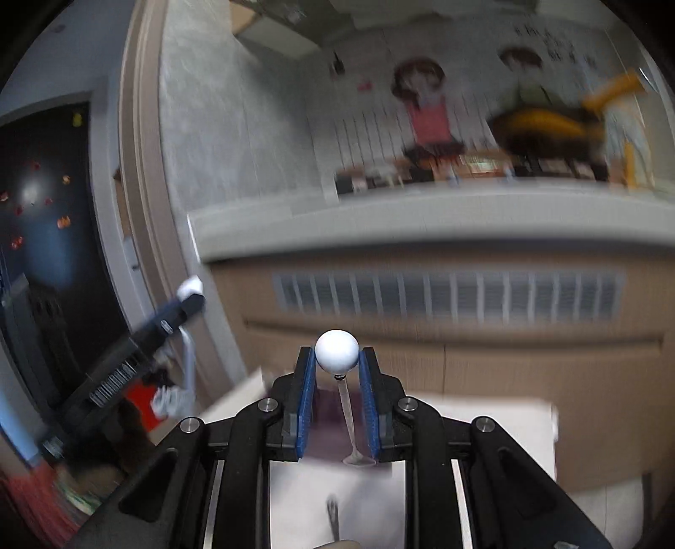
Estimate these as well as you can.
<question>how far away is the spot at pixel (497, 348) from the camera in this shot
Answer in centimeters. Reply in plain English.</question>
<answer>The spot at pixel (497, 348) lies at roughly 33 centimeters from the camera.</answer>
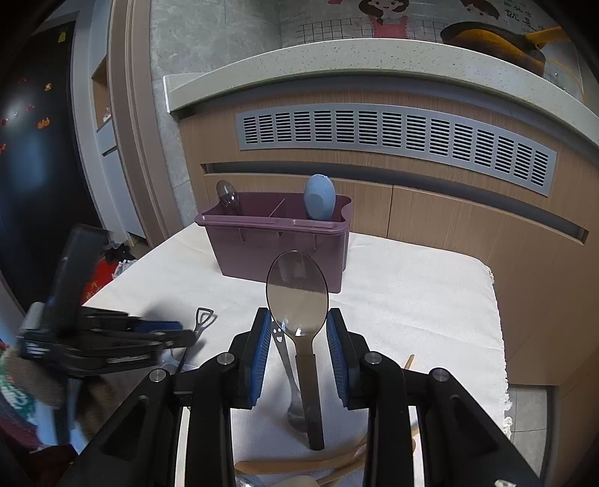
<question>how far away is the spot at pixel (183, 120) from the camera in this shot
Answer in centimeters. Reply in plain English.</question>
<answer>The spot at pixel (183, 120) lies at roughly 45 centimeters from the camera.</answer>
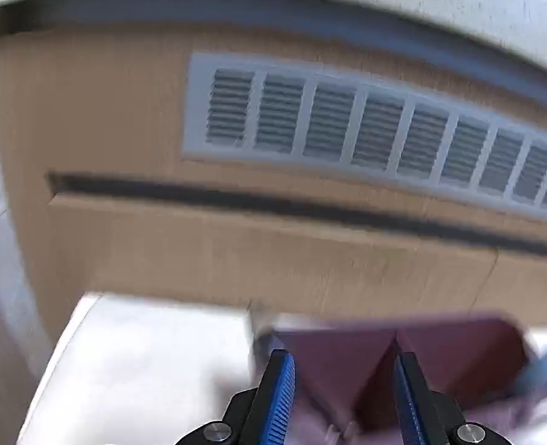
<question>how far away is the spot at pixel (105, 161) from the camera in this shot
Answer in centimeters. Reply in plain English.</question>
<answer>The spot at pixel (105, 161) lies at roughly 29 centimeters from the camera.</answer>
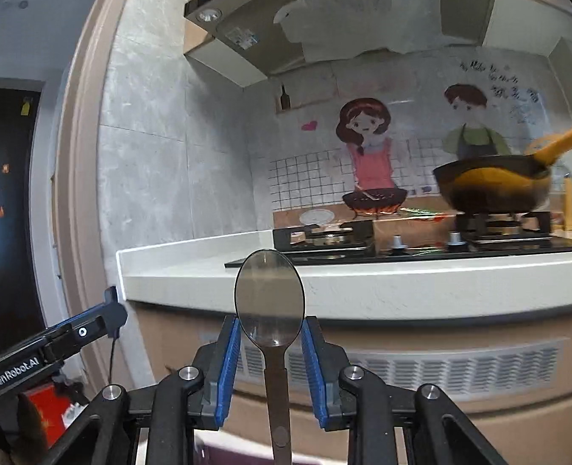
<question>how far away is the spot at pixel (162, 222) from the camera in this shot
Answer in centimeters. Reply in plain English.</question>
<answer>The spot at pixel (162, 222) lies at roughly 59 centimeters from the camera.</answer>
